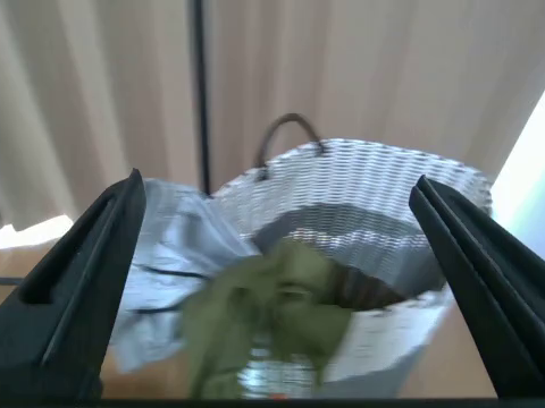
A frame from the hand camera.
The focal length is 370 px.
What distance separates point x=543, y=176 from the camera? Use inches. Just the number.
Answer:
33.0
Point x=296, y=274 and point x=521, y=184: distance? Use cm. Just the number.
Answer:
76.9
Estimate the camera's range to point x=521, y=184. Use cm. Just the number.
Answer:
89.1
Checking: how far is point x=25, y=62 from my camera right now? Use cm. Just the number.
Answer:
72.3
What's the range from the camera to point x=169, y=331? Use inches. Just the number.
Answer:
17.6
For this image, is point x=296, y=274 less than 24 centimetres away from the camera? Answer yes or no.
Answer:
No
